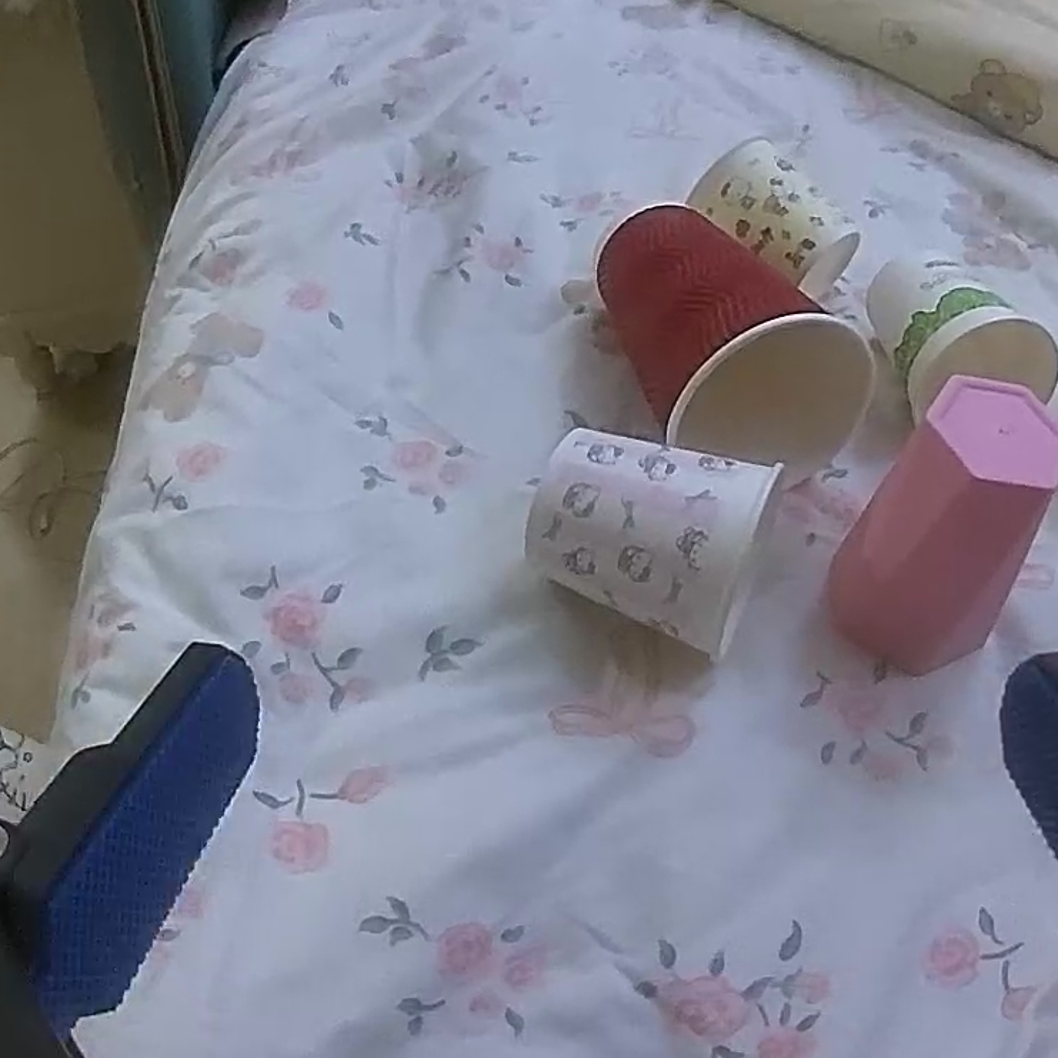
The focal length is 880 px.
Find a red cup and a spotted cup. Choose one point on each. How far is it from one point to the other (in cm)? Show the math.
Red cup: at (723, 331), depth ~ 30.7 cm
Spotted cup: at (780, 210), depth ~ 41.6 cm
Gap across the image ~ 8.0 cm
Depth gap = 41.6 - 30.7 = 10.9 cm
Straight-line distance = sqrt(gap across the image**2 + depth gap**2) = sqrt(8.0**2 + 10.9**2) = 13.5 cm
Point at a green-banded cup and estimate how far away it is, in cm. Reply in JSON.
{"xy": [958, 331], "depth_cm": 34.1}
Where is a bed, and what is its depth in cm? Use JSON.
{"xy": [623, 845], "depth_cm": 24.4}
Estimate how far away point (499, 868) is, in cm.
23.3
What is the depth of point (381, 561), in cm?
31.0
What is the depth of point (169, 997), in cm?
17.0
